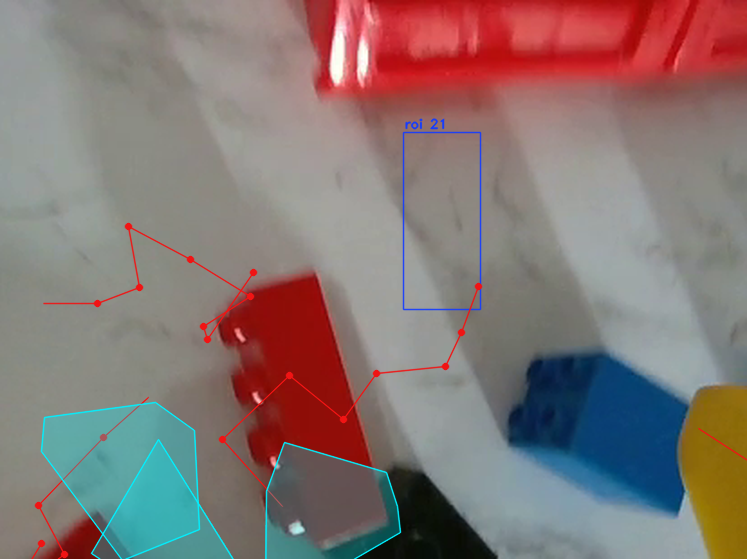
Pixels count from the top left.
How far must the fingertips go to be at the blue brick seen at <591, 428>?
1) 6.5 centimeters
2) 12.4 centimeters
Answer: 2
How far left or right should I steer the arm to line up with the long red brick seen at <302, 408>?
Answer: left: 0.8 centimeters
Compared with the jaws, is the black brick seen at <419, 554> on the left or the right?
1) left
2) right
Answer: 2
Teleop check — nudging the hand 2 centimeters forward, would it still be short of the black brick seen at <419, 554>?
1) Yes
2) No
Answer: 1
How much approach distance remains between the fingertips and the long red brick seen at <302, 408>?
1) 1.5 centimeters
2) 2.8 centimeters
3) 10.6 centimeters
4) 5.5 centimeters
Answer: 4
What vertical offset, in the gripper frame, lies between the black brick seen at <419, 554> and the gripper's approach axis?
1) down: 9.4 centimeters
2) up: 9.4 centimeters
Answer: 1
